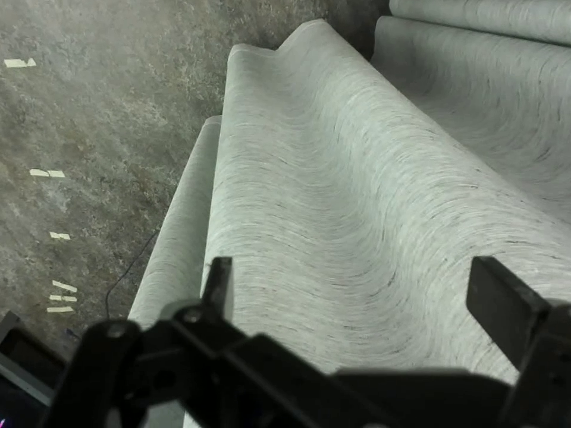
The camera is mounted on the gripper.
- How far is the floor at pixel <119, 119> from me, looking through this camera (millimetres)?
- About 1570 mm.
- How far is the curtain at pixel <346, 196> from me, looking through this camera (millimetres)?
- About 558 mm.
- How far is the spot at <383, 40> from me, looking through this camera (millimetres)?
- About 1263 mm.
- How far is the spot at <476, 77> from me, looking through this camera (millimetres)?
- About 766 mm.
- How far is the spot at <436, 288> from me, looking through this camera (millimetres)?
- About 309 mm.
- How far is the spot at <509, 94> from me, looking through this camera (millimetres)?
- About 681 mm.
